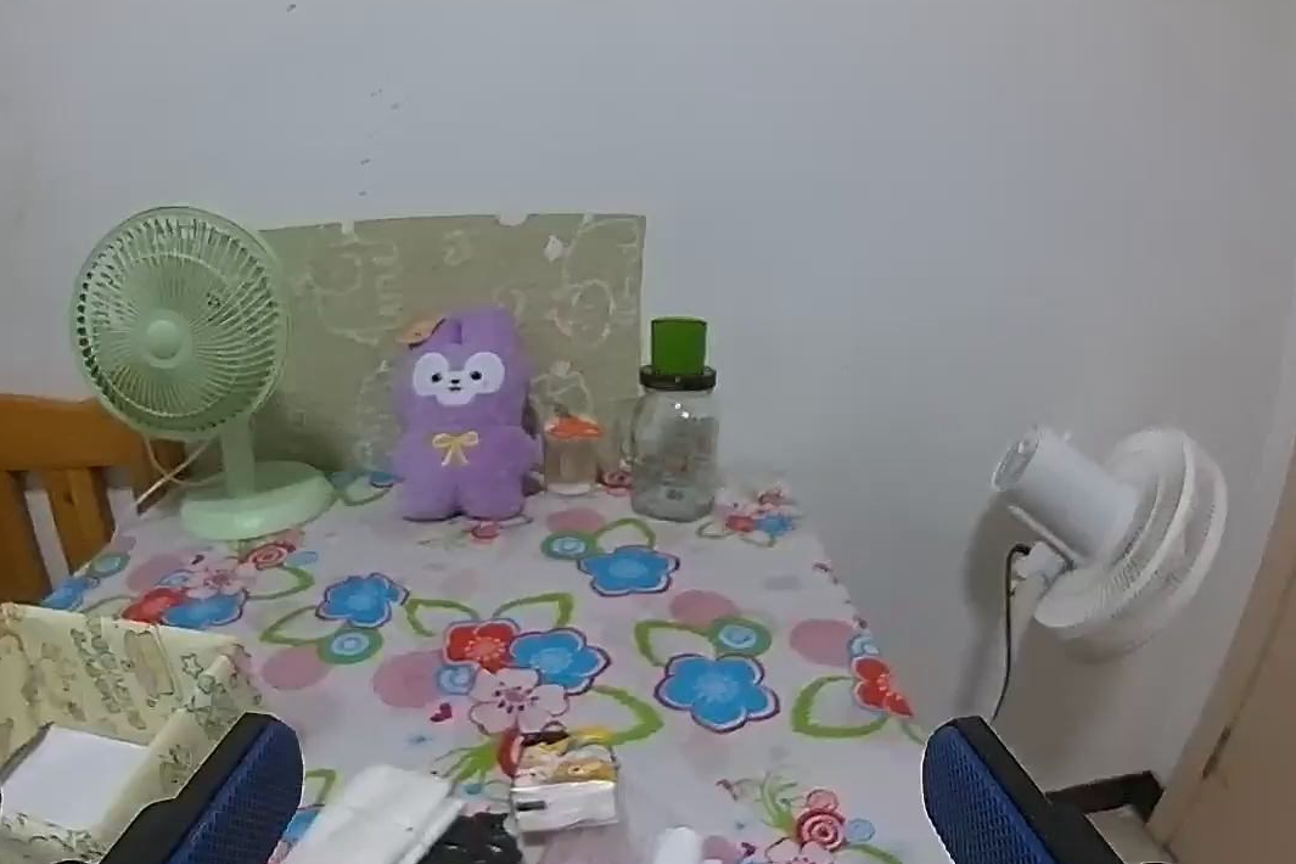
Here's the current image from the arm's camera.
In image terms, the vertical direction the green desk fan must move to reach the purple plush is down.
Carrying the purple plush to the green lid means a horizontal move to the right in the frame.
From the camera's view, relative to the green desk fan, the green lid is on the right.
